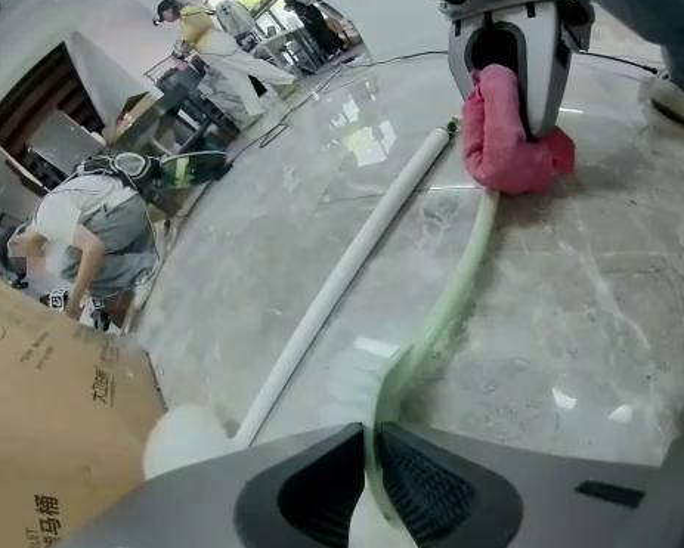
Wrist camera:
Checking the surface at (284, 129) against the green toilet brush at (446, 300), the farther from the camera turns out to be the surface at (284, 129).
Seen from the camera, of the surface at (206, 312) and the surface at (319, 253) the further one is the surface at (206, 312).
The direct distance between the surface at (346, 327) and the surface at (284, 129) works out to 37.3 in.
